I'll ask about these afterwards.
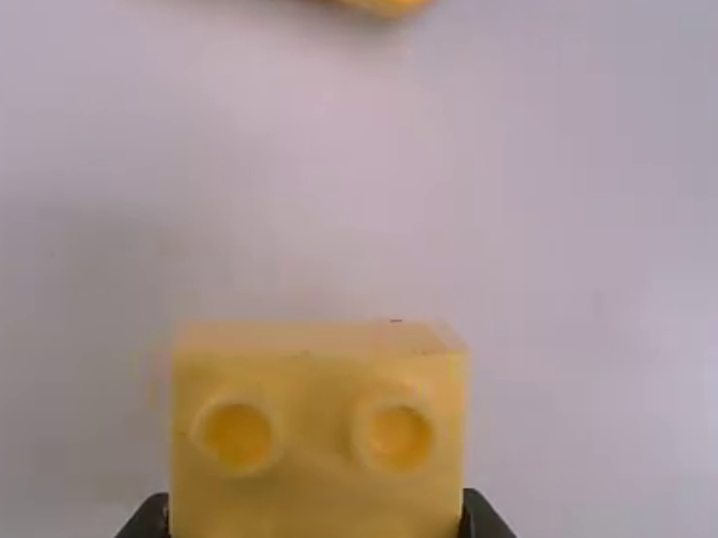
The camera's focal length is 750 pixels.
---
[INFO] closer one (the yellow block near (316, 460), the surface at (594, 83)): the yellow block near (316, 460)
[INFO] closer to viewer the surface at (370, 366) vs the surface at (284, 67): the surface at (370, 366)
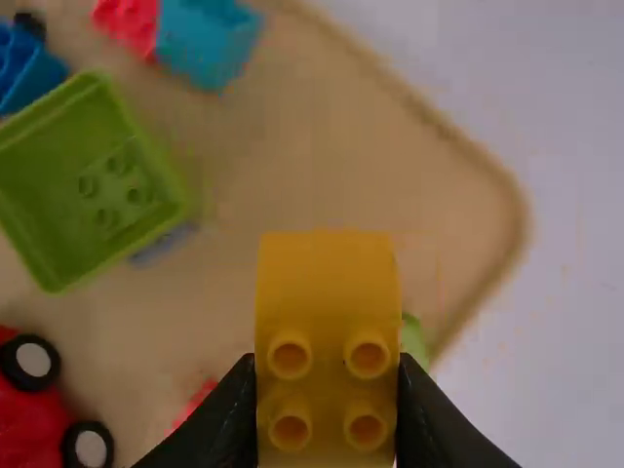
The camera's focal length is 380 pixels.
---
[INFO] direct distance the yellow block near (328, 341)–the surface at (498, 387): 6.1 inches
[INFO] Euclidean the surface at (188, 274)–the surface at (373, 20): 6.3 inches
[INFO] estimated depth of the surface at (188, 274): 7.5 inches
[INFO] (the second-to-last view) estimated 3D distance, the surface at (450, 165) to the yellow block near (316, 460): 2.8 inches
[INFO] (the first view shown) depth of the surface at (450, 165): 5.3 inches
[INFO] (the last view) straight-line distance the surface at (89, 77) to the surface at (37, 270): 3.1 inches
